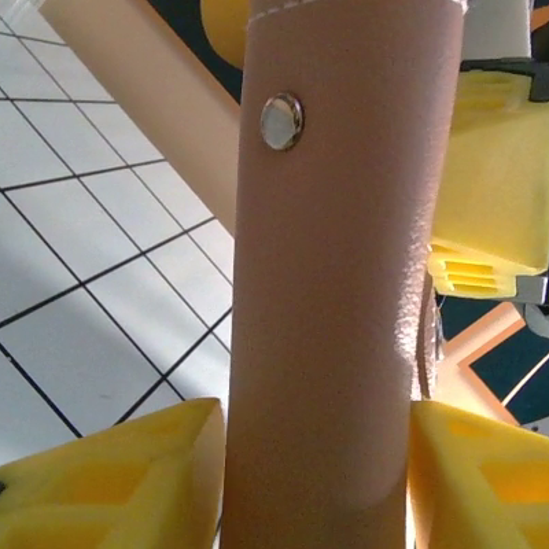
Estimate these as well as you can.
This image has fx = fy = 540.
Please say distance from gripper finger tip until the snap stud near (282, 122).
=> 52 millimeters
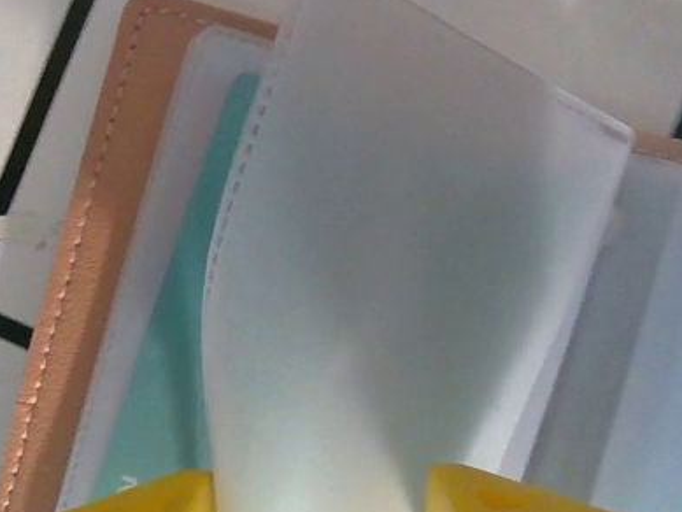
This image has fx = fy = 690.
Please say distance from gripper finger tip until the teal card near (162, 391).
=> 35 millimeters
